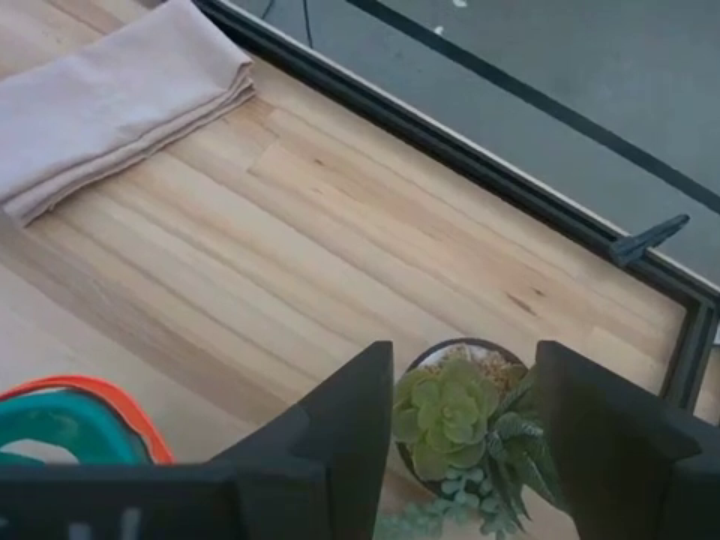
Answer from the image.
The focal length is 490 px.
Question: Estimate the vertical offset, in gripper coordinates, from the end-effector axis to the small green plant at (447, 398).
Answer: 11.7 centimetres down

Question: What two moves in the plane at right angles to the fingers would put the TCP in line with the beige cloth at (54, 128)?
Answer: 30.6 centimetres to the left, 2.9 centimetres up

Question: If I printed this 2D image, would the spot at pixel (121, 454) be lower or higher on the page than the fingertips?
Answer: Lower

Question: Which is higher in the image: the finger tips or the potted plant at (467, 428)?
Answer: The finger tips

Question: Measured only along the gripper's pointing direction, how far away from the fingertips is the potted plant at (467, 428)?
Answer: Approx. 13.8 centimetres

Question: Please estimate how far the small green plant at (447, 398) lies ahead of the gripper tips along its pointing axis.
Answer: Approx. 15.0 centimetres

